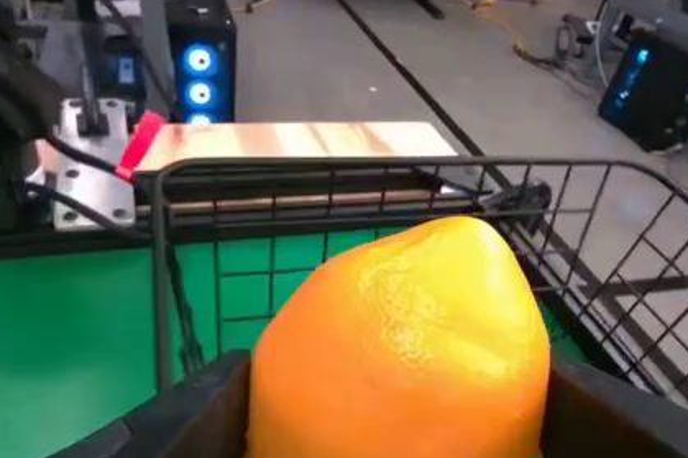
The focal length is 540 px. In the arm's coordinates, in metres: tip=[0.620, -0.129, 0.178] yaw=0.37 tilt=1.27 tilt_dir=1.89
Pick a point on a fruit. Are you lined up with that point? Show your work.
Fruit: pixel (399, 403)
Spot straight below the gripper: (404, 381)
Gap right in the picture: about -0.005 m
Gap up in the picture: about -0.018 m
Picture right, in the arm's axes = (cos(yaw), sin(yaw)) = (cos(0.37), sin(0.37)) = (0.932, 0.362)
Picture up, in the arm's axes = (-sin(yaw), cos(yaw)) = (-0.362, 0.932)
Move = gap right * picture right + gap up * picture up = -0.005 * (0.932, 0.362) + (-0.018) * (-0.362, 0.932) = (0.002, -0.019) m
Target = tip + move = (0.620, -0.129) + (0.002, -0.019) = (0.622, -0.148) m
Distance to move = sqrt(0.002^2 + (-0.019)^2) = 0.019 m
Lined up (within 0.02 m)? 0.019 < 0.02, so yes
